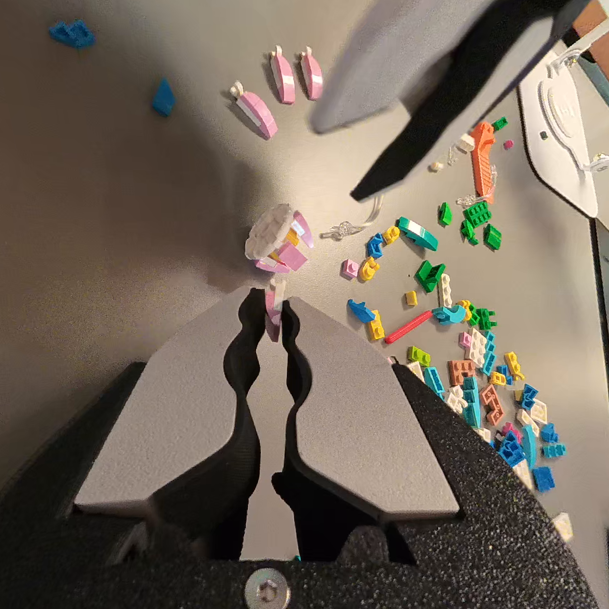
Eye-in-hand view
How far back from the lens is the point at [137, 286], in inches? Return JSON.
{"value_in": 5.7}
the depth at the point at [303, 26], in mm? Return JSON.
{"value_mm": 249}
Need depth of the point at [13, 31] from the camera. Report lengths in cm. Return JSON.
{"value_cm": 14.0}
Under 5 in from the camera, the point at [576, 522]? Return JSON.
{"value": false}
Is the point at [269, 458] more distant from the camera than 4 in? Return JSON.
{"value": true}
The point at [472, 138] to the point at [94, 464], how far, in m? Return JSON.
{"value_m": 0.364}
